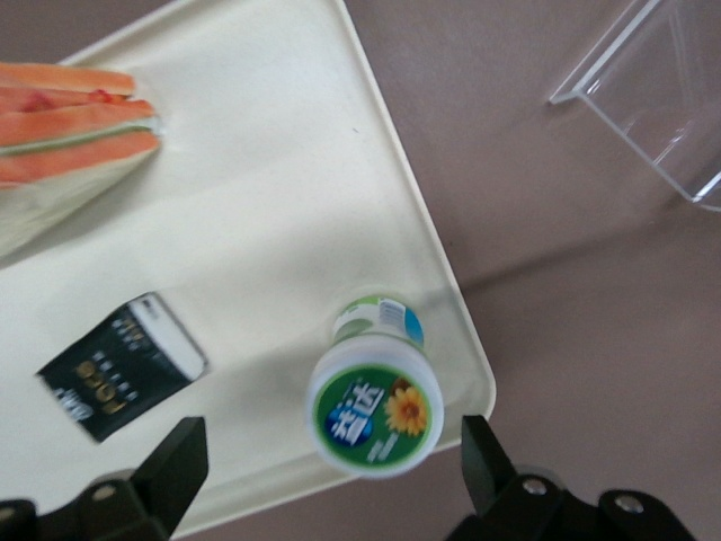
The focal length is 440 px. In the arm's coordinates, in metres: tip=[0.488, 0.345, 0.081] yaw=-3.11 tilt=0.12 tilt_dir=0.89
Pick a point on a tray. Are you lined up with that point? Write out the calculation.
Tray: at (276, 209)
Spot straight below the gripper: (342, 404)
Offset right in the picture ≈ -0.044 m
Offset up in the picture ≈ 0.068 m
Picture right, in the arm's axes = (cos(yaw), sin(yaw)) = (cos(-3.11), sin(-3.11)) = (-1.000, -0.032)
Picture up, in the arm's axes = (-sin(yaw), cos(yaw)) = (0.032, -1.000)
Move = offset right × picture right + offset up × picture up = -0.044 × (-1.000, -0.032) + 0.068 × (0.032, -1.000) = (0.046, -0.067) m
Target = tip + move = (0.488, 0.345) + (0.046, -0.067) = (0.534, 0.278) m
Distance to move = √(0.046² + (-0.067)²) = 0.081 m
Lined up (within 0.02 m)? 0.081 ≥ 0.02, so no
